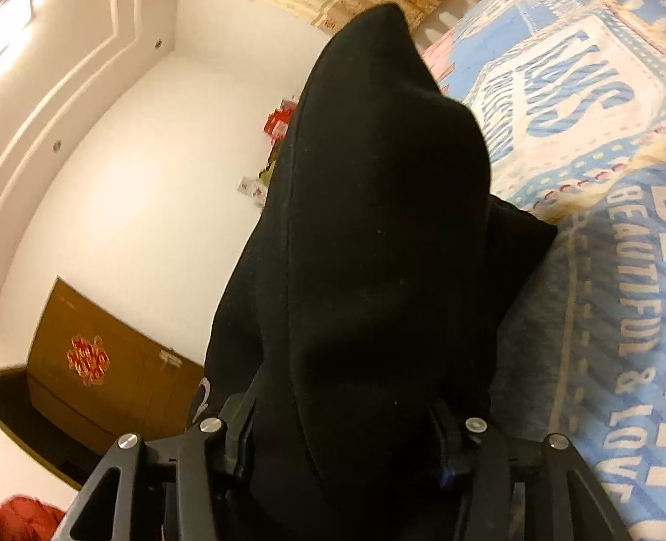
Of point x=261, y=71 and point x=177, y=320, the more distant from the viewpoint is point x=261, y=71.
Of point x=245, y=405 and point x=146, y=145, the more distant from the viewpoint is point x=146, y=145.
Of point x=160, y=266 and point x=334, y=533, the more distant from the viewpoint is point x=160, y=266.
